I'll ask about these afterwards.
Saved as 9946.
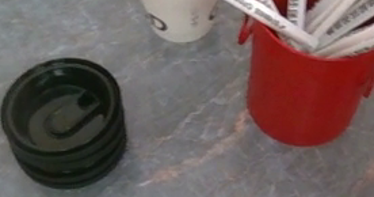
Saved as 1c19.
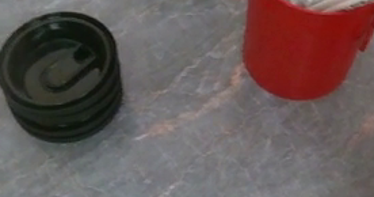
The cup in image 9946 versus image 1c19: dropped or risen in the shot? Dropped
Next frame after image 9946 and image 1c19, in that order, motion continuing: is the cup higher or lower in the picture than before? Higher
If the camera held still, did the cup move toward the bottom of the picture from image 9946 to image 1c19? No
